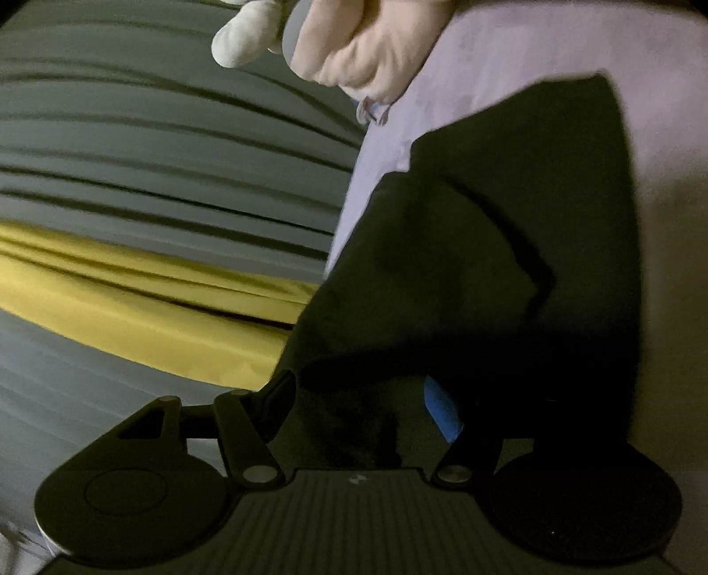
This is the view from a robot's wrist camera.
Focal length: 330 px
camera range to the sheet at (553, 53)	10.8 cm
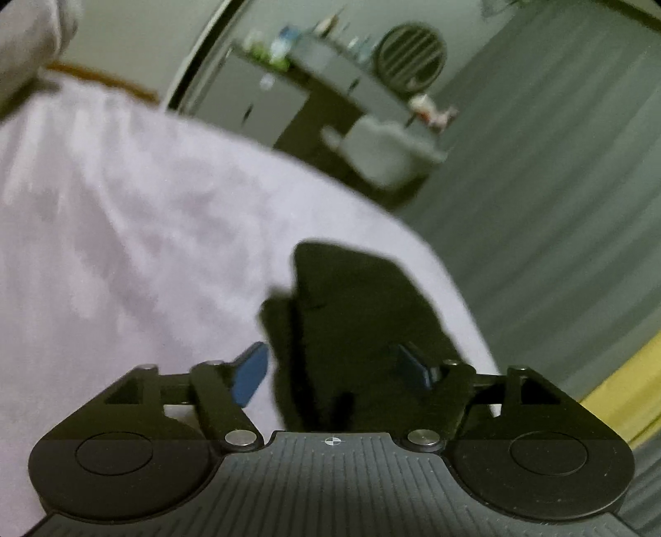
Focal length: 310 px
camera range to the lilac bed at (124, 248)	20.8 cm
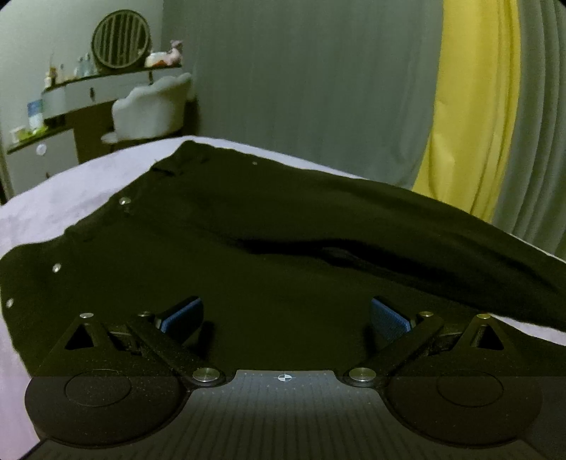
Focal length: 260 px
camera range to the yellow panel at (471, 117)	64.1 cm
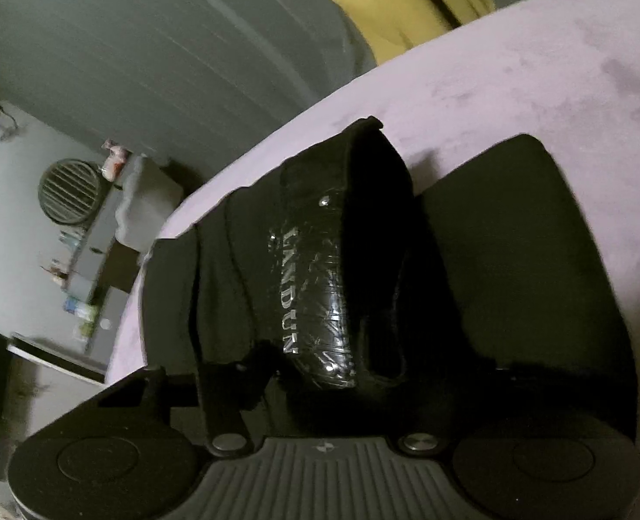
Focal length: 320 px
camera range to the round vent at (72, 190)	174.4 cm
